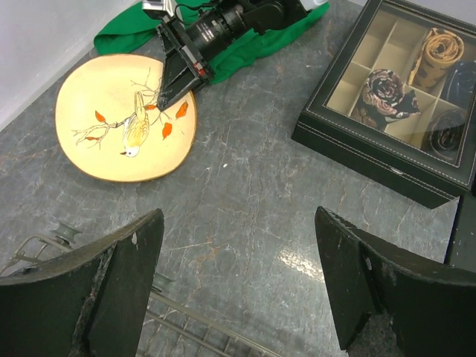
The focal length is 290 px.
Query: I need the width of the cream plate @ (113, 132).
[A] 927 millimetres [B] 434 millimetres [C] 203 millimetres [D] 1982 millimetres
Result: C
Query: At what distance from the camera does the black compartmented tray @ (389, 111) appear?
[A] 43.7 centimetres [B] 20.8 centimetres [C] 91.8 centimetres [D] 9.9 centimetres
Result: A
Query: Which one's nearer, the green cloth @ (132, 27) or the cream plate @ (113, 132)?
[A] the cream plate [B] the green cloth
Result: A
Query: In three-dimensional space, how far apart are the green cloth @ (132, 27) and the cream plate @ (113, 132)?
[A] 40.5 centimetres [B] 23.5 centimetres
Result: B
